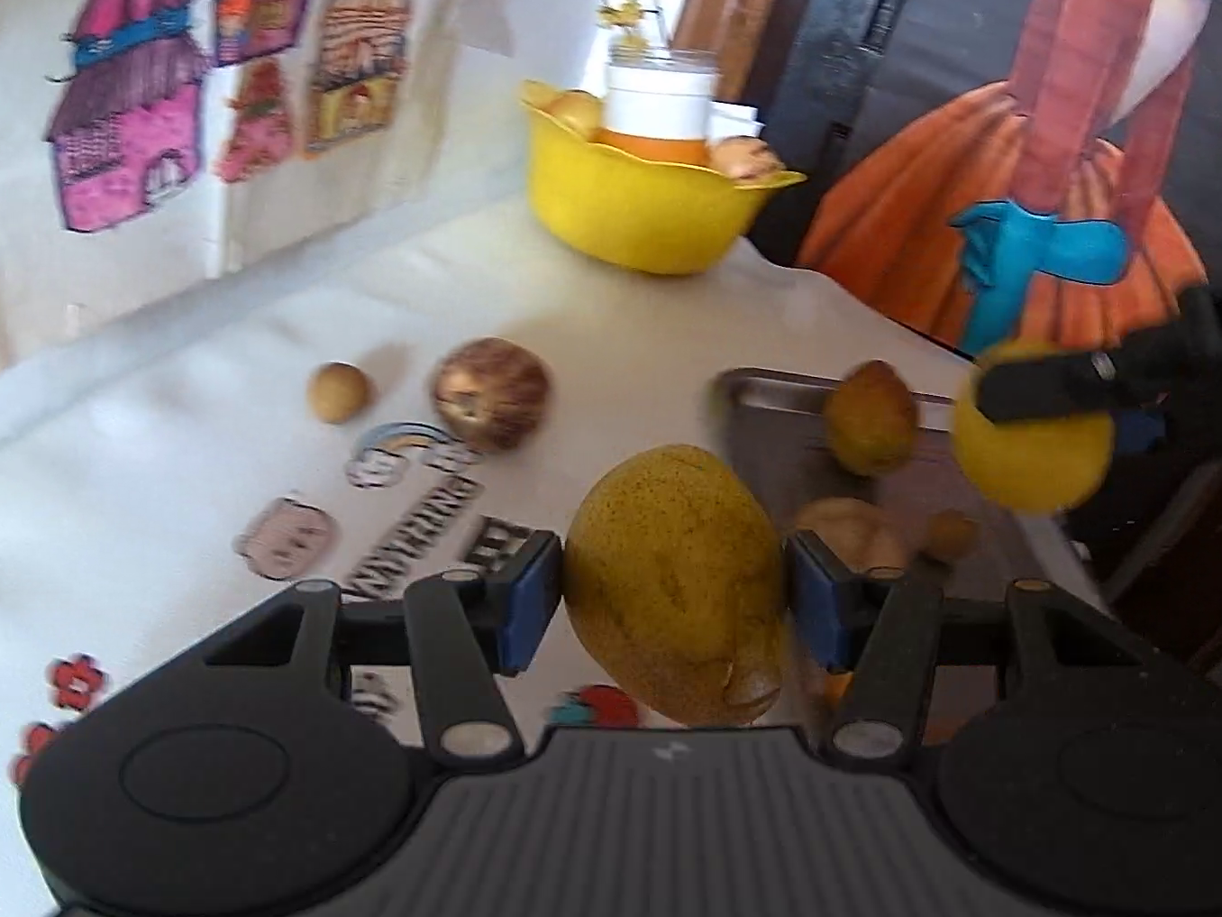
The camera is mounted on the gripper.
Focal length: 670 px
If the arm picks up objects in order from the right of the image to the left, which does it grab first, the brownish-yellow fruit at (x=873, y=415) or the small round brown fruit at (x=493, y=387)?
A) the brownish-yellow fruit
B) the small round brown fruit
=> A
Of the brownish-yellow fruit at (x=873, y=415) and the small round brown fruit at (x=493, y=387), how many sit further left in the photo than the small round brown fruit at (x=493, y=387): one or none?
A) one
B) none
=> B
